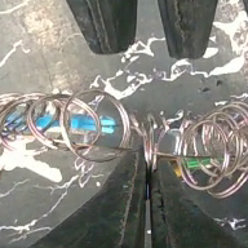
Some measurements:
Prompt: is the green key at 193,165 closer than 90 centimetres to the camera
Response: yep

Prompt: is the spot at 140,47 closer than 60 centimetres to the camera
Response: yep

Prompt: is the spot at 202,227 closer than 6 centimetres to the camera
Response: nope

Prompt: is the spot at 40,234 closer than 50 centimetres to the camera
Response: yep

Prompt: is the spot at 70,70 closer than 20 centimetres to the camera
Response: nope

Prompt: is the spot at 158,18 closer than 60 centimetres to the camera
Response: yep

